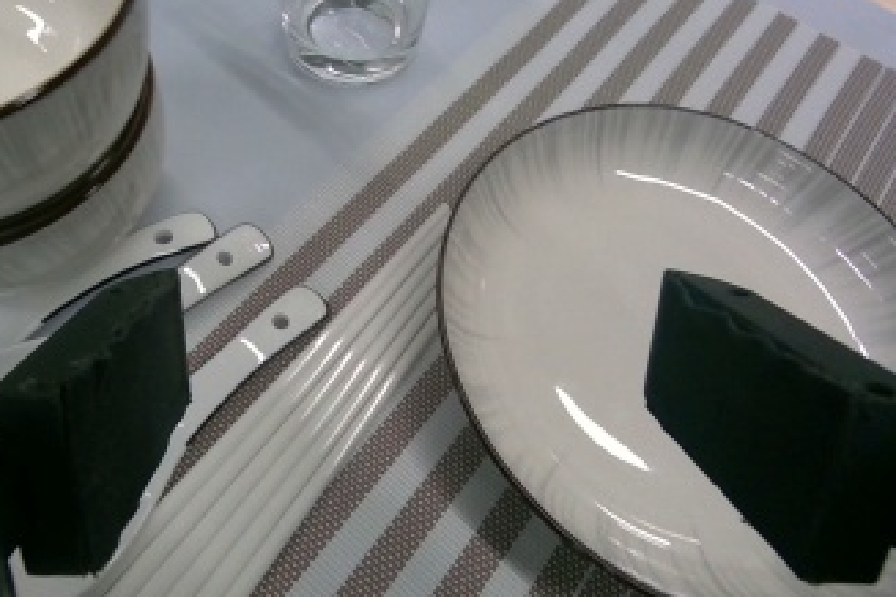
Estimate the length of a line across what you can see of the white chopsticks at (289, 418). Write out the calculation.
Real size ≈ 3.5 cm
Edge pixels: (260, 394), (340, 460)
Apparent size = √((340 − 260)² + (460 − 394)²) = 104 px
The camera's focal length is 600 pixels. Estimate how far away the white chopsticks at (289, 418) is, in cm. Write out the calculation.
Distance from the camera = focal length × real size ÷ apparent size = 600 × 3.5 ÷ 104 = 20.2 cm
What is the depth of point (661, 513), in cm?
18.9
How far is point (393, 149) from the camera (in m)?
0.259
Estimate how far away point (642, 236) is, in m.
0.244
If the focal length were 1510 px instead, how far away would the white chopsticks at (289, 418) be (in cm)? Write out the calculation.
Distance from the camera = focal length × real size ÷ apparent size = 1510 × 3.5 ÷ 104 = 50.8 cm
